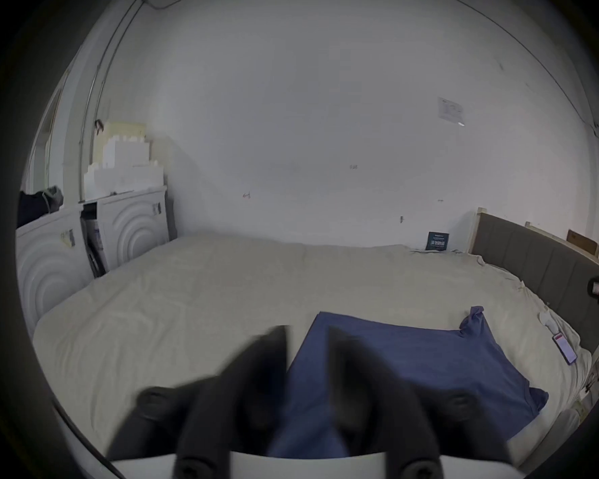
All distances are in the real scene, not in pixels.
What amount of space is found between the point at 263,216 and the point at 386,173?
803mm

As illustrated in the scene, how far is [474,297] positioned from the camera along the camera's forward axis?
1.700 feet

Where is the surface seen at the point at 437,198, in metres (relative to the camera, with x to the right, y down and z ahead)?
(0.891, -0.272, 1.011)

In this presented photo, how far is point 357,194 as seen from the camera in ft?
3.564

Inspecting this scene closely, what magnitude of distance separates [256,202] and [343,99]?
0.835m

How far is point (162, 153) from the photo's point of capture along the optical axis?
1155mm

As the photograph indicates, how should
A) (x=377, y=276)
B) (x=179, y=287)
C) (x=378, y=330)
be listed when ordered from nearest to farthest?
(x=378, y=330), (x=179, y=287), (x=377, y=276)

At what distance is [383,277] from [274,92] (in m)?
1.204

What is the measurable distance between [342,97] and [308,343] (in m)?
1.227

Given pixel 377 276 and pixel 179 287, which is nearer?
pixel 179 287

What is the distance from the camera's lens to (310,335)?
0.427m

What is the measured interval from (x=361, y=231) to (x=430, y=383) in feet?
3.145

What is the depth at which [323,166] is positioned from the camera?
3.495 ft

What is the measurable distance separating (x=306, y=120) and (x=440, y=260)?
112.8 centimetres

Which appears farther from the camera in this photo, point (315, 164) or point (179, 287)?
point (315, 164)

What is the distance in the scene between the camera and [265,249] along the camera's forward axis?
0.983 m

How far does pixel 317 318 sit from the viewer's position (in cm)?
48.5

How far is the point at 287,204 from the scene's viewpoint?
1.157 meters

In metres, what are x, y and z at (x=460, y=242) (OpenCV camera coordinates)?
(1.162, 0.015, 1.060)

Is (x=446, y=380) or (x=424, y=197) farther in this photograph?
(x=424, y=197)

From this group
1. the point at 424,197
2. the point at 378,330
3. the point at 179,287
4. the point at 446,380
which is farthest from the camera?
the point at 424,197

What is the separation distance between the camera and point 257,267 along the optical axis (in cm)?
77.5

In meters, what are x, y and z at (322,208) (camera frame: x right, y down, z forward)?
(0.140, -0.190, 1.136)
